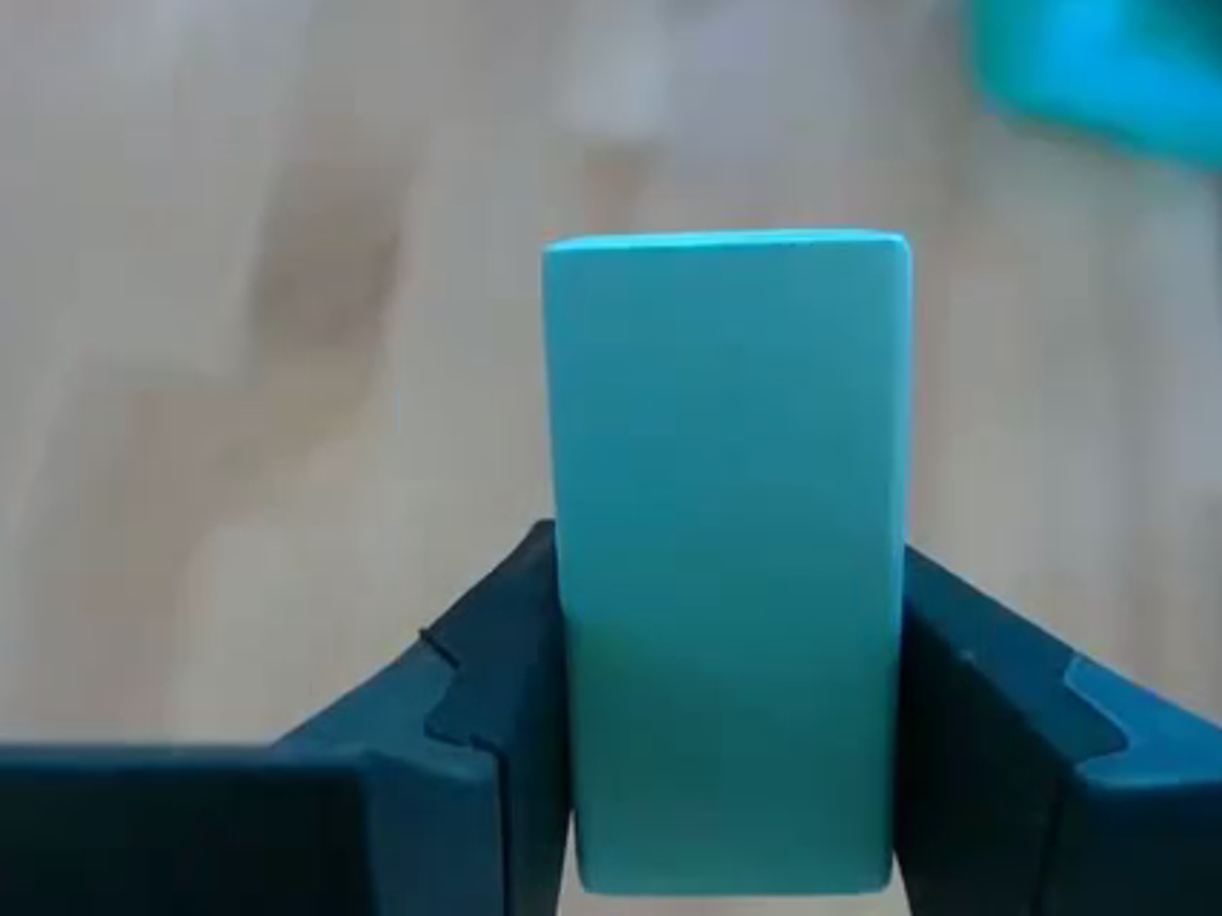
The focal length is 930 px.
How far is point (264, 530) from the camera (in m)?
0.305
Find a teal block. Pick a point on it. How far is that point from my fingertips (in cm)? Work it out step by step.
Where the fingertips would meet: at (724, 572), depth ≈ 11.0 cm
Teal block: at (728, 333), depth ≈ 8.2 cm
Forward = object depth − fingertip depth = 8.2 − 11.0 = -2.8 cm
Right of the fingertips ≈ -0.2 cm
Down from the fingertips ≈ -2.6 cm
Straight-line distance = √(forward² + right² + down²) = √((-2.8)² + (-0.2)² + (-2.6)²) = 3.8 cm
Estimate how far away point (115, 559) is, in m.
0.288
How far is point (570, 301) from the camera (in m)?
0.082
